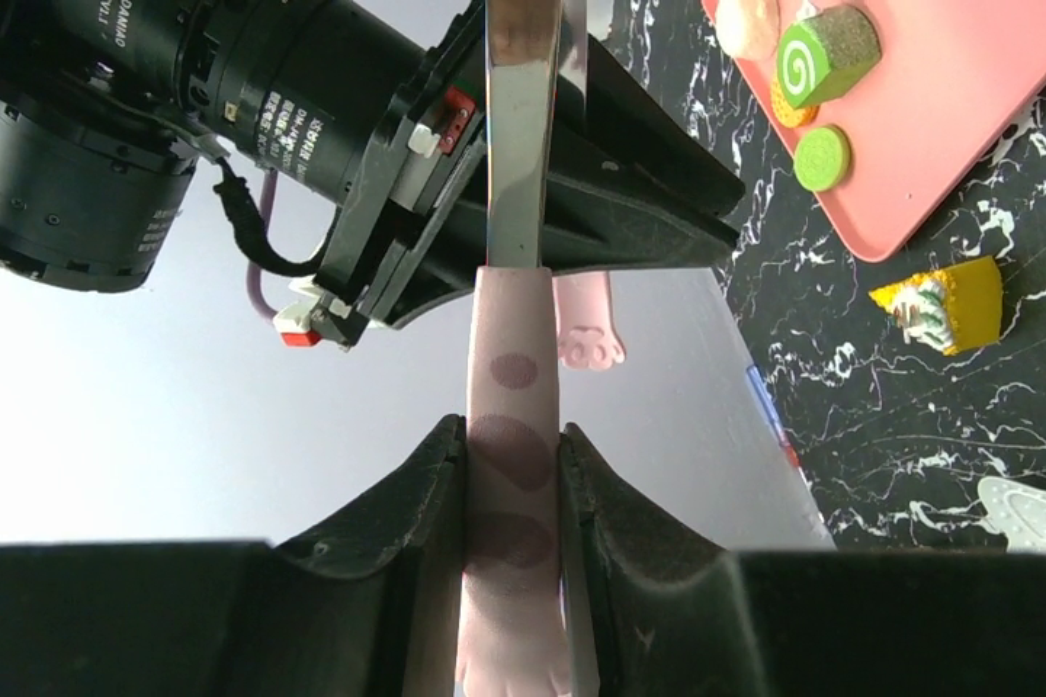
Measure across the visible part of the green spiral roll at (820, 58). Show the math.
Real size ≈ 6.3 cm
Edge pixels: (775, 74), (878, 38)
Size in pixels = √((878 - 775)² + (74 - 38)²) = 109 px
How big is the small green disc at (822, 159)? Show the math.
Real size ≈ 4.3 cm
Edge pixels: (822, 127), (822, 190)
Size in pixels = 190 - 127 = 63 px
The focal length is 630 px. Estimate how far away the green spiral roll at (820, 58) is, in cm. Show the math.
Depth = focal length · real size / size in pixels = 630 · 6.3 / 109 = 36.4 cm
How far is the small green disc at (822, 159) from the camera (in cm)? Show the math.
Depth = focal length · real size / size in pixels = 630 · 4.3 / 63 = 43.0 cm
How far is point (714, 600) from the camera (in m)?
0.04
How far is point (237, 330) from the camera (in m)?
0.76
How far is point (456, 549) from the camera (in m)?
0.12
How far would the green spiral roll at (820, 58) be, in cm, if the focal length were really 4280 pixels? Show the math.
Depth = focal length · real size / size in pixels = 4280 · 6.3 / 109 = 247.4 cm
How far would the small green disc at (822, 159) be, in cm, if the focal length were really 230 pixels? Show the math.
Depth = focal length · real size / size in pixels = 230 · 4.3 / 63 = 15.7 cm
